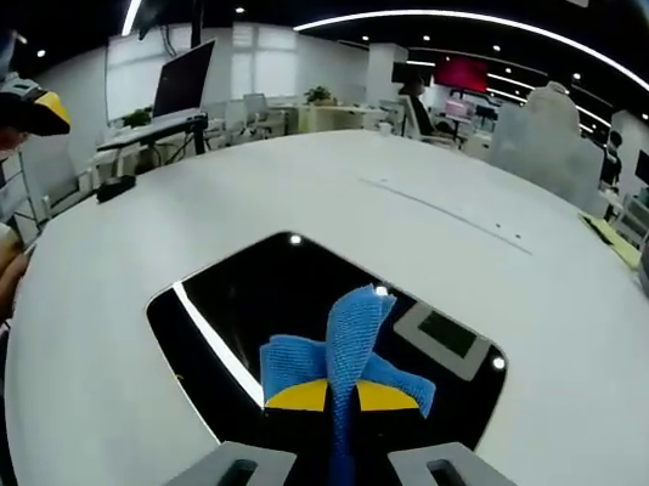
<question>what is distance of the spot at pixel (x=220, y=89) to the camera
[metres] Return JSON.</question>
<answer>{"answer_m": 3.74}</answer>
<question>Which of the spot at pixel (x=477, y=137) and the spot at pixel (x=407, y=275) is at the greater distance from the camera? Return JSON.</question>
<answer>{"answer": "spot at pixel (x=477, y=137)"}</answer>
<question>is the camera less than 0.06 metres away from the spot at pixel (x=339, y=414)
Return JSON.</question>
<answer>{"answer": false}</answer>
<question>Estimate the real-world distance between the spot at pixel (x=220, y=89) and the spot at pixel (x=233, y=133). [metres] Return JSON.</question>
<answer>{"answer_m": 0.95}</answer>
<question>Depth reading at the spot at pixel (x=233, y=133) (metres)? Return JSON.</question>
<answer>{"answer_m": 3.97}</answer>
<question>Which is at less depth: the spot at pixel (x=282, y=78) or the spot at pixel (x=274, y=140)? Return JSON.</question>
<answer>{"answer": "spot at pixel (x=274, y=140)"}</answer>
<question>Using depth, how far is the spot at pixel (x=274, y=140) from the spot at pixel (x=477, y=137) (metres)? Return JSON.</question>
<answer>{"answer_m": 2.22}</answer>
